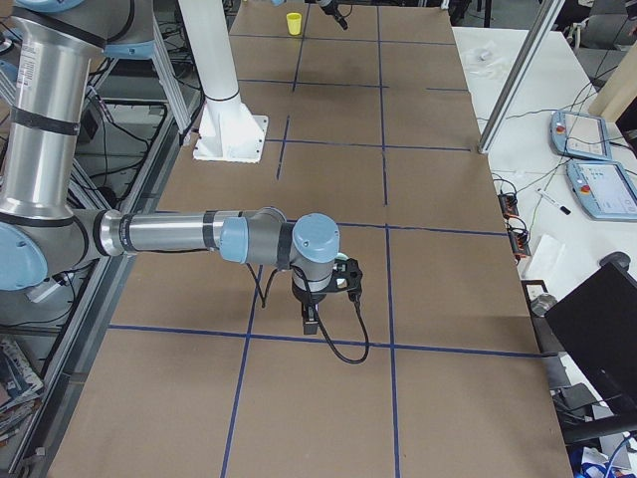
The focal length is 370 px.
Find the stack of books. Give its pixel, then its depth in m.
(21, 386), 1.523 m
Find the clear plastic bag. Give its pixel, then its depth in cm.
(486, 62), 194.9 cm
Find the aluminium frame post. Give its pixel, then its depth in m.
(546, 18), 1.017 m
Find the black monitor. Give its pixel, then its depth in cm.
(598, 321), 82.1 cm
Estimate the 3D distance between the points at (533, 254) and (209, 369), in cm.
112.2
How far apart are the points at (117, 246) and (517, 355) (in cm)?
101.2
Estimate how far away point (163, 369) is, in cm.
97.0
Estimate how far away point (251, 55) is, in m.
1.855
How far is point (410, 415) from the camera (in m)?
0.910
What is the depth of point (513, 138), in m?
1.647
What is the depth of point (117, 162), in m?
2.431
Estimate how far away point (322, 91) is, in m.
1.681
